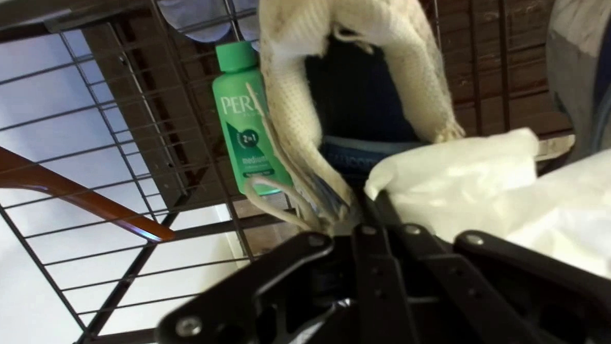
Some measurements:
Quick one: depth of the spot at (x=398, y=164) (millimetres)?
about 154 millimetres
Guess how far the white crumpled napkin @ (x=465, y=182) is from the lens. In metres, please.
about 0.152 metres
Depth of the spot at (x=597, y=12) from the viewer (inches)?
about 7.4 inches
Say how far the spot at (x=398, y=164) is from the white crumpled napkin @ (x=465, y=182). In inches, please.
about 1.1 inches
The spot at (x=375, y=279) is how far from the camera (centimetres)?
about 9.6 centimetres
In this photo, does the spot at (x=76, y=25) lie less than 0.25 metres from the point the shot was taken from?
no
